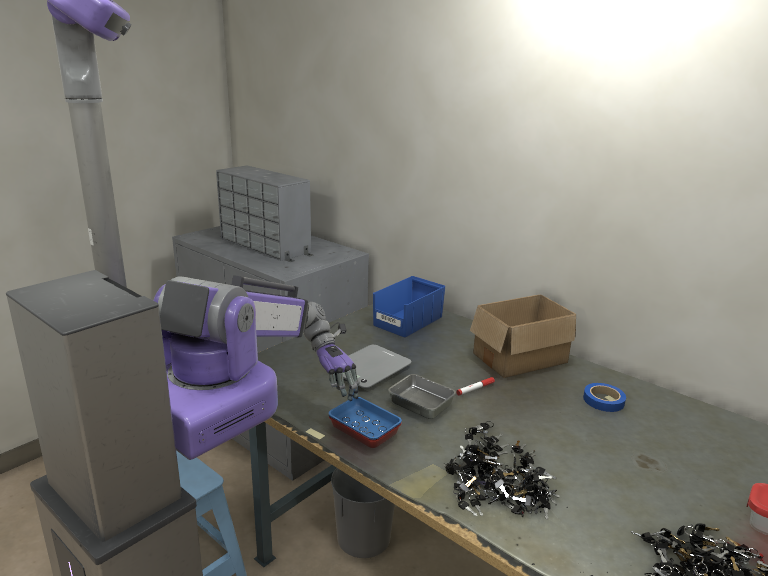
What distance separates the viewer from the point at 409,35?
2078 millimetres

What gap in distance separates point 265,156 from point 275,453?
4.366ft

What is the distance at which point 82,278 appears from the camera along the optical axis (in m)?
1.043

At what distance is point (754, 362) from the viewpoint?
163.1 centimetres

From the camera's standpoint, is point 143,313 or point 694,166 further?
point 694,166

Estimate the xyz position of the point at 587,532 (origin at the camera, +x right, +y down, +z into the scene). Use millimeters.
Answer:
(420, 504, 1236)

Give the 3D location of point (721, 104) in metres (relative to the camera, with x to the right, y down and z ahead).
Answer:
(0.857, -0.466, 1.520)

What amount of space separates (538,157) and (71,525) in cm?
156.5

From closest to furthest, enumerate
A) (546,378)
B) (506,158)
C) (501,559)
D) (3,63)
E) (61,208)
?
(501,559)
(546,378)
(506,158)
(3,63)
(61,208)

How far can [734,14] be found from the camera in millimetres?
1453

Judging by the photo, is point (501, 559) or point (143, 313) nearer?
point (143, 313)

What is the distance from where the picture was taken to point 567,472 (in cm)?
141.0

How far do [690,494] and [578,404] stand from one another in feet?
1.270

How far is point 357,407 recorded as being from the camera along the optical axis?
1602 mm

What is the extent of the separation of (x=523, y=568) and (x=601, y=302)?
97.1 cm

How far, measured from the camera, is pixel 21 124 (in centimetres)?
220.9

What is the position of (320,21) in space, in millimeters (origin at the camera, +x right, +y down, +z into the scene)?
(-247, -1036, 2329)

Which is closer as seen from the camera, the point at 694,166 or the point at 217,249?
the point at 694,166

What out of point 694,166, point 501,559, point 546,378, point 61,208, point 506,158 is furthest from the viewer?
point 61,208

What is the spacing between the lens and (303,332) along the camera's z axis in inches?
59.65

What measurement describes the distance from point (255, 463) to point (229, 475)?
2.176 feet

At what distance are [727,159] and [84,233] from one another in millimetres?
2335

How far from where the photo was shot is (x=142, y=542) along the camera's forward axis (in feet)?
3.369
